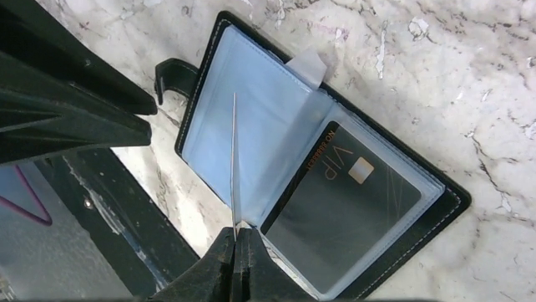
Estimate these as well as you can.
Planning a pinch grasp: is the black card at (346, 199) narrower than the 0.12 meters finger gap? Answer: Yes
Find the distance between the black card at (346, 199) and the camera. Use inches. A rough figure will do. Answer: 7
